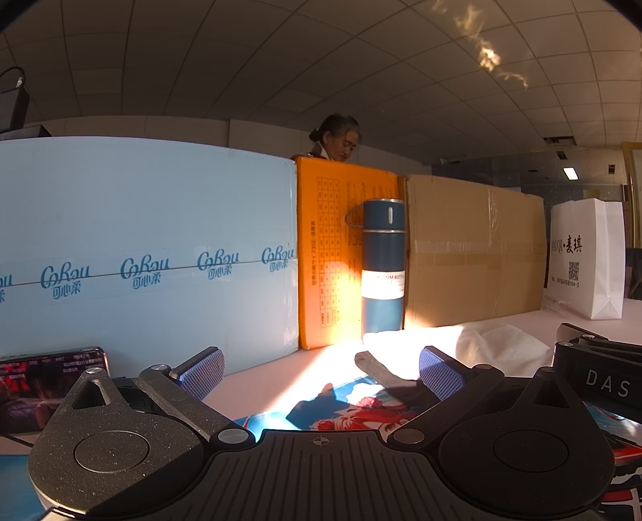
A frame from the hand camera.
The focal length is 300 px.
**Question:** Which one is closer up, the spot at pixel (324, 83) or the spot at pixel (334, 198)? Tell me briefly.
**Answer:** The spot at pixel (334, 198), by the look of it.

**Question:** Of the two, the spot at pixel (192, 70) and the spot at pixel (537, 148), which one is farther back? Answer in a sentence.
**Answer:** I think the spot at pixel (537, 148).

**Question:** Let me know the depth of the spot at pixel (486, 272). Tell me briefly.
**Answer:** Looks like 53.3 centimeters.

